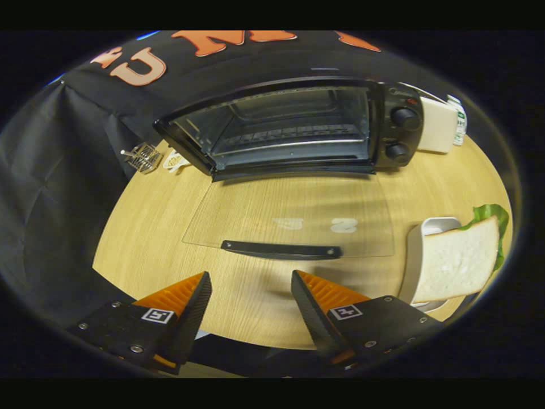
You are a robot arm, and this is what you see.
[request] How much is the distance from point 298,120 to point 276,299? Report lengths in cm.
[reply] 38.0 centimeters
[request] Give me the depth of point 278,305. Report lengths in cm.
[reply] 23.3 centimeters
[request] Please estimate how far point 196,224 lies from point 180,115. Report lengths in cm.
[reply] 23.3 centimeters
